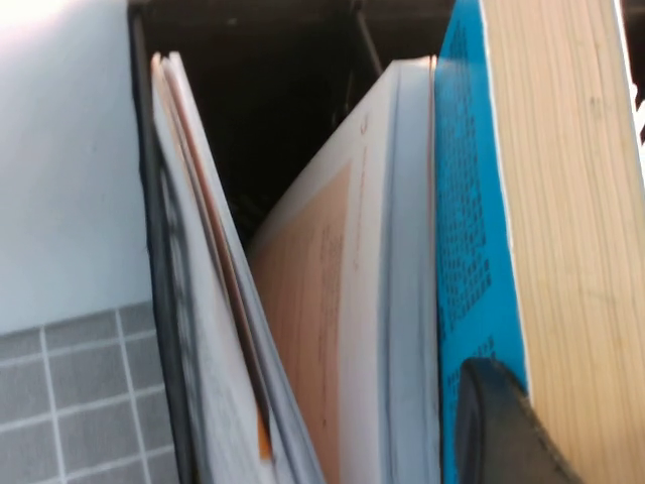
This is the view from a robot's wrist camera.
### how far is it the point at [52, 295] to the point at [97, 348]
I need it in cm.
My estimate is 5.5 cm.

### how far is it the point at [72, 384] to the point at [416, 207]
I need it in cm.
My estimate is 34.7 cm.

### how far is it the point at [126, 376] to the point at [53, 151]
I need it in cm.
My estimate is 20.4 cm.

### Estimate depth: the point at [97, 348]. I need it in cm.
The point at [97, 348] sits about 45.3 cm away.

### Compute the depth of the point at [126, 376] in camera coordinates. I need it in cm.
That's 44.7 cm.

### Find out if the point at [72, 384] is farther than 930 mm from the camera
no

